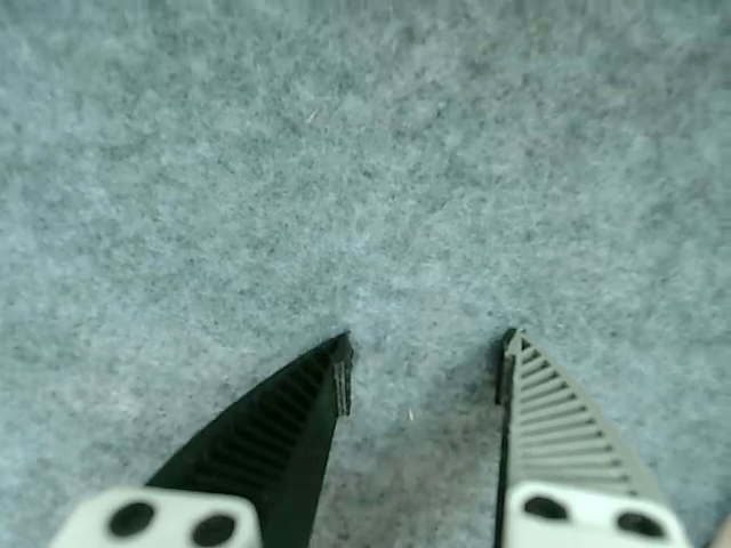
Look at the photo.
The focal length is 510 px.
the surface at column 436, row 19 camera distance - 5 inches
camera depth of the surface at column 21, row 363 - 5 inches
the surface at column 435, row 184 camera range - 5 inches
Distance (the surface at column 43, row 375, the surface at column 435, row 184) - 4 inches
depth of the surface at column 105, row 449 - 5 inches
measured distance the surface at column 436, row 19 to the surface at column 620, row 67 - 2 inches
